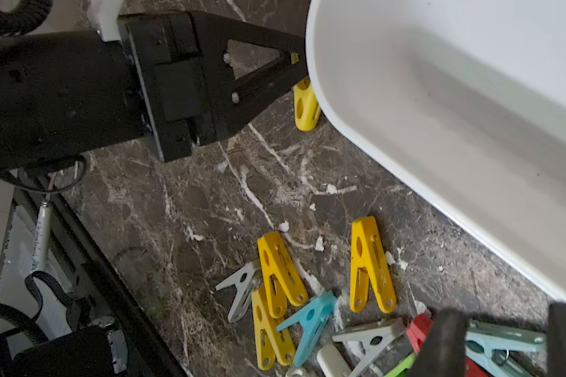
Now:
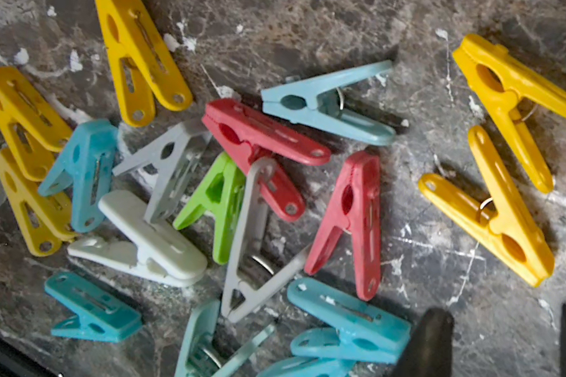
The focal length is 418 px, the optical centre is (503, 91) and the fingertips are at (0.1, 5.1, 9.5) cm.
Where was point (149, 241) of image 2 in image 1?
out of view
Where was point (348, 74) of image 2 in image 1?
[516, 343]
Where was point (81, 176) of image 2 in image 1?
[309, 330]
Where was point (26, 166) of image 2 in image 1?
[272, 306]
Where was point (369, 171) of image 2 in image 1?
out of view
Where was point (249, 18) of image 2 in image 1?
[449, 264]
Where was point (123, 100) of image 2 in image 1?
[353, 294]
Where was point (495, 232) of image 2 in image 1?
out of view
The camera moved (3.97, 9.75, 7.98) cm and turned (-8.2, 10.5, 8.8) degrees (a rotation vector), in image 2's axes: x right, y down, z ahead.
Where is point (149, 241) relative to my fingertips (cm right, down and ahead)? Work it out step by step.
Match in image 1: out of view, so can't triangulate
Depth ≈ 19.3 cm
Right of the camera ≈ -16.4 cm
Down from the camera ≈ 6.5 cm
From the fingertips = (right, down, depth) − fingertips = (-16.4, 6.5, 19.3) − (0.1, 5.1, 9.5) = (-16.5, 1.4, 9.8) cm
Would the fingertips close on that exact spot? no
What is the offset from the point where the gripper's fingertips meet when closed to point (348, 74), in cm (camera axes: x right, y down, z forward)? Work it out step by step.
Match in image 1: (516, 343)
Lens distortion: small, but non-square pixels can throw off triangulation
Depth ≈ 15.3 cm
Right of the camera = (x − centre x) × depth ÷ focal length = (348 − 503) × 15.3 ÷ 418 = -5.7 cm
Down from the camera = (y − centre y) × depth ÷ focal length = (74 − 91) × 15.3 ÷ 418 = -0.6 cm
From the fingertips = (right, down, depth) − fingertips = (-5.7, -0.6, 15.3) − (0.1, 5.1, 9.5) = (-5.8, -5.7, 5.8) cm
Would the fingertips close on that exact spot? no
